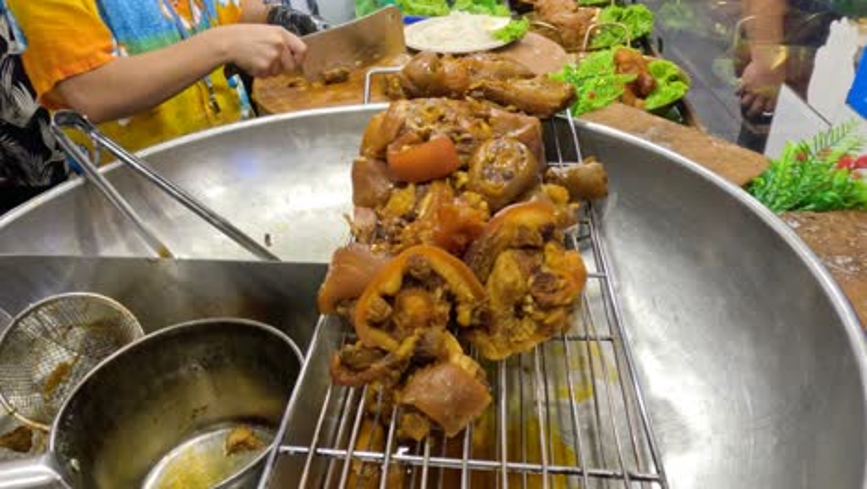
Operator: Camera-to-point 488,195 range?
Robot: 652 mm
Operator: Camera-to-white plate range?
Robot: 1365 mm
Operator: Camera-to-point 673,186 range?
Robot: 752 mm
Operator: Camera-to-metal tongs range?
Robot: 723 mm
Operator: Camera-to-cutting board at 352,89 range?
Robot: 1157 mm
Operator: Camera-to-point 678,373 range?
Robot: 665 mm
